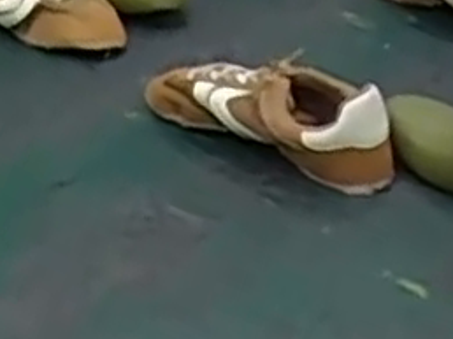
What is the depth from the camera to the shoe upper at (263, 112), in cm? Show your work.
Edges: (146, 84), (394, 173)
Physical size across the view ~ 20.4 cm
Size in the image = sqrt((394 - 146)**2 + (173 - 84)**2) = 263 px
Focal length ~ 1160 px
Depth = focal length * physical size / size in the image = 1160 * 20.4 / 263 = 90.0 cm
